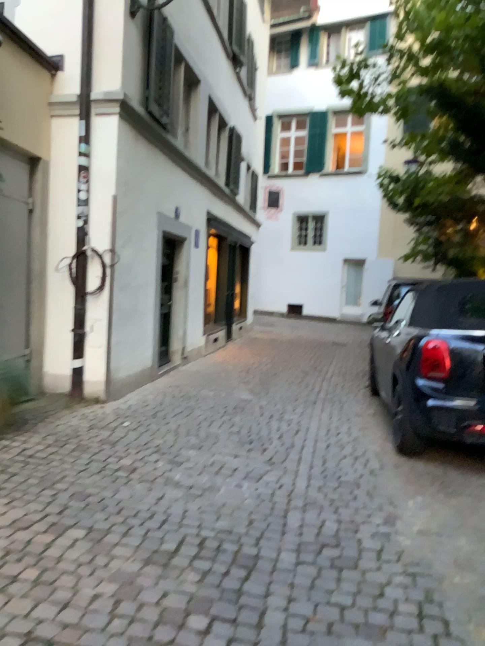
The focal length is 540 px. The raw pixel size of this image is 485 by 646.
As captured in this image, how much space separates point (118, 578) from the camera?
2293mm

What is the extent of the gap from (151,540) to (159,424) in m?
2.04

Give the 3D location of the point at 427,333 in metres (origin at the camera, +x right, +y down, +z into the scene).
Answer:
(1.40, 0.13, 4.04)

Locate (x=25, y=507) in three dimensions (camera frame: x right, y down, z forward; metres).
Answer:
(-1.16, 1.03, 2.89)

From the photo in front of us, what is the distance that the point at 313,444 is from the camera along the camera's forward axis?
4457 mm

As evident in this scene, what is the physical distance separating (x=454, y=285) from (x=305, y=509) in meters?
2.22

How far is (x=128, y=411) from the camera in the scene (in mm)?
4988

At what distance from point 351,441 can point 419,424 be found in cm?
81

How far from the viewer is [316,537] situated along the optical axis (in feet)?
9.20

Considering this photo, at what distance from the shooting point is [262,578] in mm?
2395

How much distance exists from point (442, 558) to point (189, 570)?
4.05 feet

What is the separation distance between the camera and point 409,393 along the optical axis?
396cm

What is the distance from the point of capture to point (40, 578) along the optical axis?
2242 millimetres

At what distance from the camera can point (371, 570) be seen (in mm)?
2486

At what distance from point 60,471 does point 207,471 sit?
948mm

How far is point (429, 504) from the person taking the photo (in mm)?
3270

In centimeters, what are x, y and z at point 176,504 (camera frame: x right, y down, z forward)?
(-37, 108, 307)
